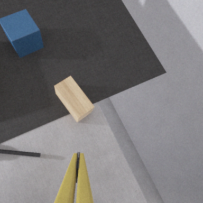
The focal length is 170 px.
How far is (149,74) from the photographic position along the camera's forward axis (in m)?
0.31

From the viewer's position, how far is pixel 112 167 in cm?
24.7

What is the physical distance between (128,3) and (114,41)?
0.40 meters

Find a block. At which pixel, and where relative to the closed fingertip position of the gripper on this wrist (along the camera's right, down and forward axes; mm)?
(73, 99), offset (-16, -61, 66)

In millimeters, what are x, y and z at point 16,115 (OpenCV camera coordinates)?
(-127, 21, 240)

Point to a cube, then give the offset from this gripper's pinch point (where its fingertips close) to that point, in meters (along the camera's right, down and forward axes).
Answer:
(22,33), offset (-0.092, -0.157, 0.068)

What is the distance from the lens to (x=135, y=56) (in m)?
0.31

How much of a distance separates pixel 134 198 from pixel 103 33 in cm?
28.0

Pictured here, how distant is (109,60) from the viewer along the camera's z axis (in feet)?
0.98

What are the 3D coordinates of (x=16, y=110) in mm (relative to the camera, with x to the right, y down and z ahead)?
(-128, 14, 242)

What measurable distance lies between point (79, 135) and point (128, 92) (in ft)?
2.18

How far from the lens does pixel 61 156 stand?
0.24 meters

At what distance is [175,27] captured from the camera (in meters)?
0.48

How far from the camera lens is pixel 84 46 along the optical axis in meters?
0.30

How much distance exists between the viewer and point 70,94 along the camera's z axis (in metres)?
0.23
